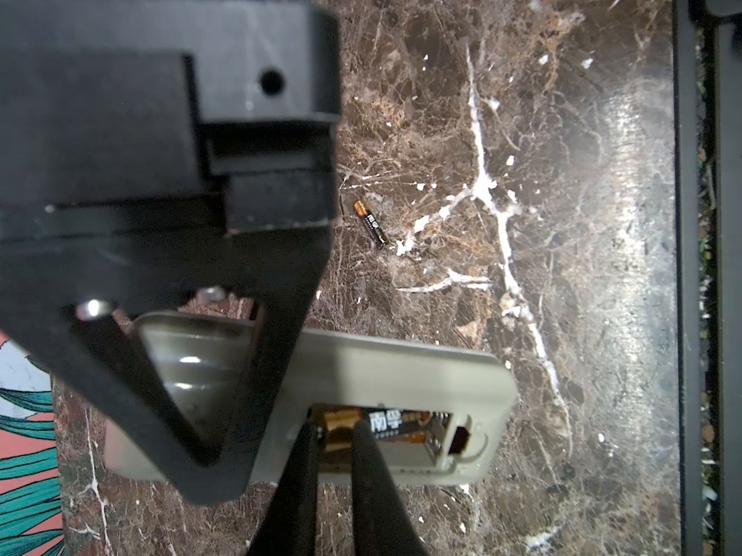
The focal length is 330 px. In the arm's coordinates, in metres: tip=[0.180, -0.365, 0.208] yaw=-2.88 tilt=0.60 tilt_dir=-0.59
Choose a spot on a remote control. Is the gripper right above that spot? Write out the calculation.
Remote control: pixel (381, 369)
Going straight down, the gripper lands at: (336, 433)
Error right in the picture ≈ 0.011 m
Error up in the picture ≈ 0.017 m
Picture right, in the arm's axes = (cos(yaw), sin(yaw)) = (cos(-2.88), sin(-2.88)) = (-0.966, -0.259)
Picture up, in the arm's axes = (-sin(yaw), cos(yaw)) = (0.259, -0.966)
Move = error right · picture right + error up · picture up = 0.011 · (-0.966, -0.259) + 0.017 · (0.259, -0.966) = (-0.006, -0.019) m
Goal = tip + move = (0.180, -0.365) + (-0.006, -0.019) = (0.174, -0.384) m
Distance to move = √((-0.006)² + (-0.019)²) = 0.01992 m
Lined up (within 0.02 m)? 0.01992 < 0.02, so yes
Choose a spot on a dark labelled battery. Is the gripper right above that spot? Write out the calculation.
Dark labelled battery: pixel (402, 423)
Going straight down, the gripper lands at: (336, 433)
Error right in the picture ≈ 0.016 m
Error up in the picture ≈ -0.002 m
Picture right, in the arm's axes = (cos(yaw), sin(yaw)) = (cos(-2.88), sin(-2.88)) = (-0.966, -0.259)
Picture up, in the arm's axes = (-sin(yaw), cos(yaw)) = (0.259, -0.966)
Move = error right · picture right + error up · picture up = 0.016 · (-0.966, -0.259) + (-0.002) · (0.259, -0.966) = (-0.016, -0.002) m
Goal = tip + move = (0.180, -0.365) + (-0.016, -0.002) = (0.164, -0.367) m
Distance to move = √((-0.016)² + (-0.002)²) = 0.016 m
Lined up (within 0.02 m)? 0.016 < 0.02, so yes
